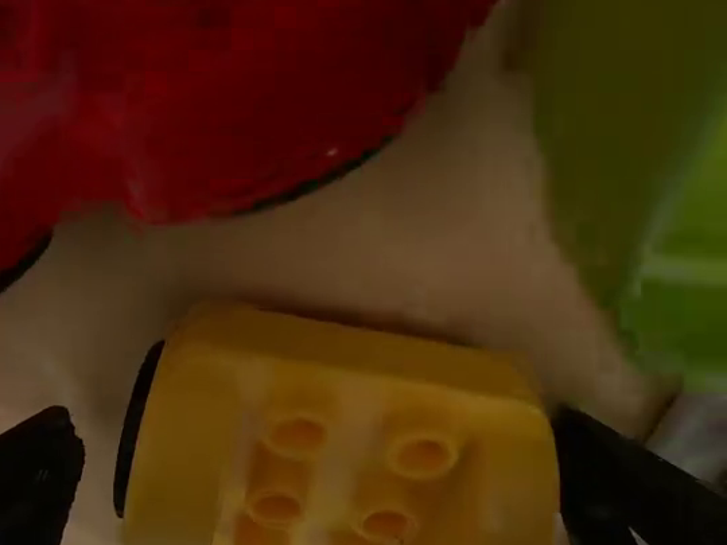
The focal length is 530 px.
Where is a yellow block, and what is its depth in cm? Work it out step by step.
Location: (343, 459)
Endpoints: (137, 435), (552, 435)
Apparent size = 552 − 137 = 415 px
Real size ≈ 5.5 cm
Distance from the camera = focal length × real size / apparent size = 530 × 5.5 / 415 = 7.0 cm
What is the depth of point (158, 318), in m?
0.09
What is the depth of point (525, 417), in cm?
7.0
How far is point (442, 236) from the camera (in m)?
0.08
